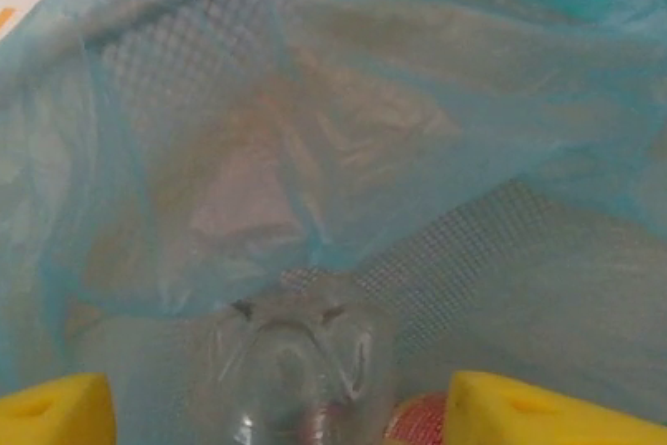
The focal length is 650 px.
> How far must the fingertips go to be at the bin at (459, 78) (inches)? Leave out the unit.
3.0
